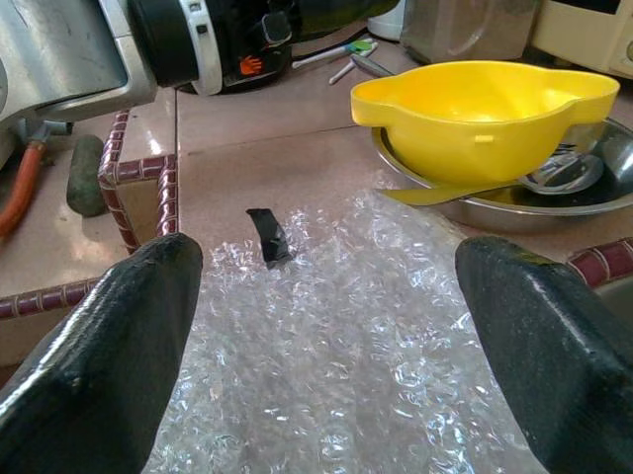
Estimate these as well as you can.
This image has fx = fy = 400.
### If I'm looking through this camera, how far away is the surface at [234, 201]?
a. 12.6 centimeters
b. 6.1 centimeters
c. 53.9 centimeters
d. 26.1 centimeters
d

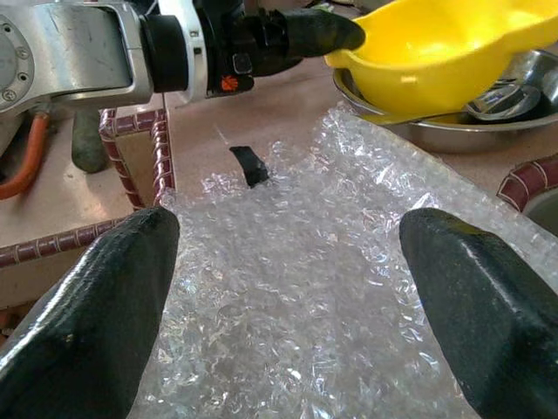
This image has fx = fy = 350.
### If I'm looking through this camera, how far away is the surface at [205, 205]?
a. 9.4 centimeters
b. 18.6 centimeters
b

